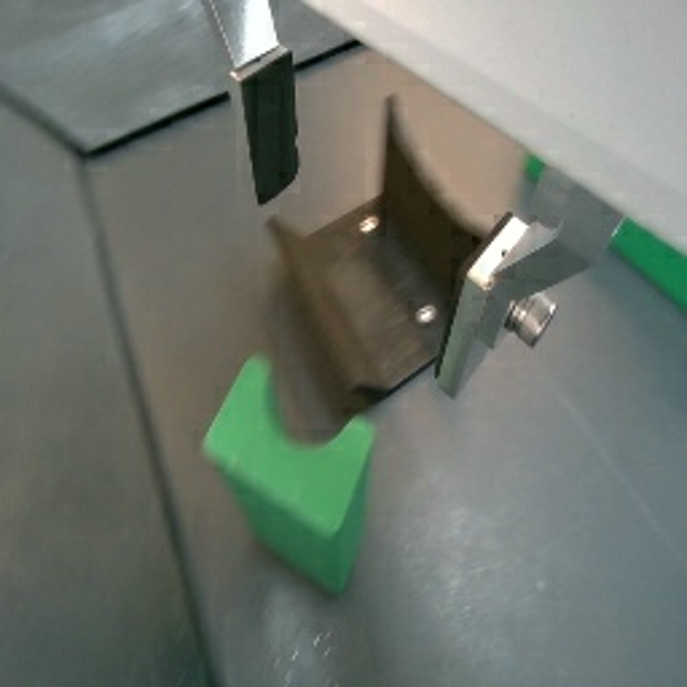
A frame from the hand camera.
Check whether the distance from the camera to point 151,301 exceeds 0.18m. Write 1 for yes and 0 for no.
1
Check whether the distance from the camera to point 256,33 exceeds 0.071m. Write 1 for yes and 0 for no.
1
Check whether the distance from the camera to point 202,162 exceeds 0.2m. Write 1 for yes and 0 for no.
1
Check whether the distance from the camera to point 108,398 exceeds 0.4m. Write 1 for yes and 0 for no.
0
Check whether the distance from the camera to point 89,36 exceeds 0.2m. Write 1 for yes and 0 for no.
1
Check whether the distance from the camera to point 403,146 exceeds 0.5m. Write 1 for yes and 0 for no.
0
